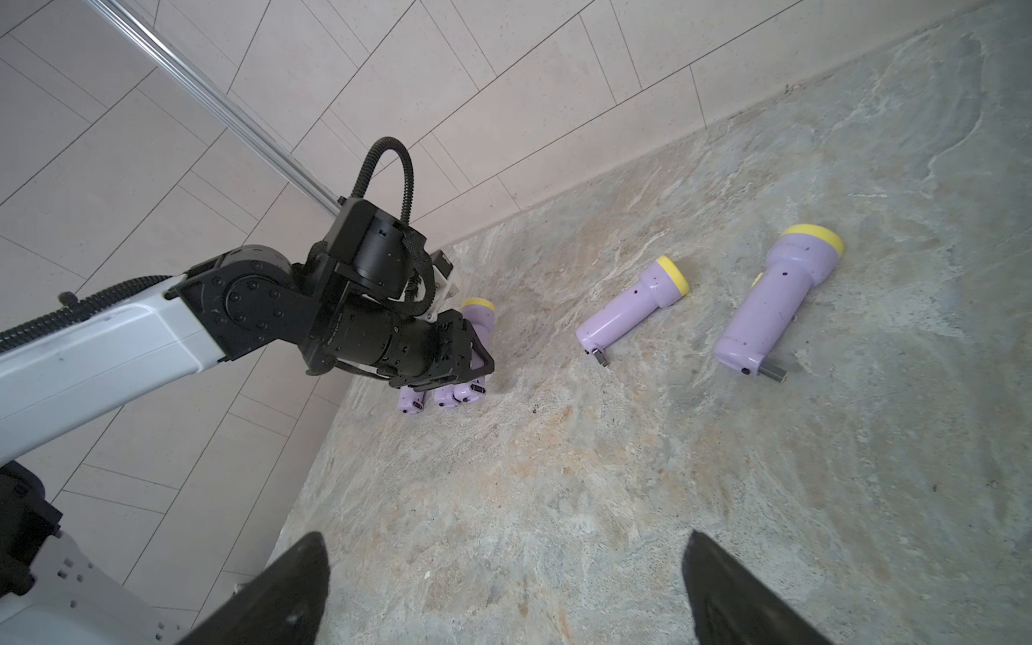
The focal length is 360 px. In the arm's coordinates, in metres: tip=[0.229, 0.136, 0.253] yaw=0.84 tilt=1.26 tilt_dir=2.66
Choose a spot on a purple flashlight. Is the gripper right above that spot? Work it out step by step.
Purple flashlight: at (467, 395)
Spot straight below the gripper: (722, 631)
Gap right in the image: about -0.208 m
Gap up in the image: about 0.232 m
Image right, in the arm's axes = (cos(yaw), sin(yaw)) = (cos(0.84), sin(0.84)) = (0.667, 0.745)
Image up, in the arm's axes = (-sin(yaw), cos(yaw)) = (-0.745, 0.667)
Move = gap right * image right + gap up * image up = -0.208 * (0.667, 0.745) + 0.232 * (-0.745, 0.667) = (-0.312, 0.000) m
New position = tip + move = (0.229, 0.136) + (-0.312, 0.000) = (-0.083, 0.136) m
Distance to move = sqrt((-0.312)^2 + 0.000^2) = 0.312 m
Lined up (within 0.02 m)? 0.312 >= 0.02, so no
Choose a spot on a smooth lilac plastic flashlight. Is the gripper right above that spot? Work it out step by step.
Smooth lilac plastic flashlight: at (808, 249)
Spot straight below the gripper: (722, 631)
Gap right in the image: about 0.153 m
Gap up in the image: about 0.218 m
Image right, in the arm's axes = (cos(yaw), sin(yaw)) = (cos(0.84), sin(0.84)) = (0.667, 0.745)
Image up, in the arm's axes = (-sin(yaw), cos(yaw)) = (-0.745, 0.667)
Move = gap right * image right + gap up * image up = 0.153 * (0.667, 0.745) + 0.218 * (-0.745, 0.667) = (-0.060, 0.259) m
New position = tip + move = (0.229, 0.136) + (-0.060, 0.259) = (0.169, 0.395) m
Distance to move = sqrt((-0.060)^2 + 0.259^2) = 0.266 m
Lined up (within 0.02 m)? 0.266 >= 0.02, so no
